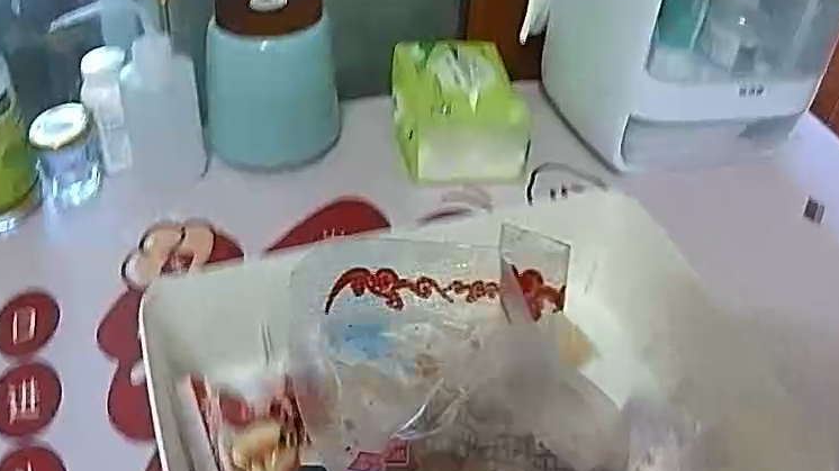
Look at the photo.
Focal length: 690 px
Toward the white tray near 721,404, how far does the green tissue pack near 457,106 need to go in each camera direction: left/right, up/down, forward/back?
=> 156mm right, 216mm down, 136mm back
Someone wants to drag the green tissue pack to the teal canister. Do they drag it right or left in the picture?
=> Left
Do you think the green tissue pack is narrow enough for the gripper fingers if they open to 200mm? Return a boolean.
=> True
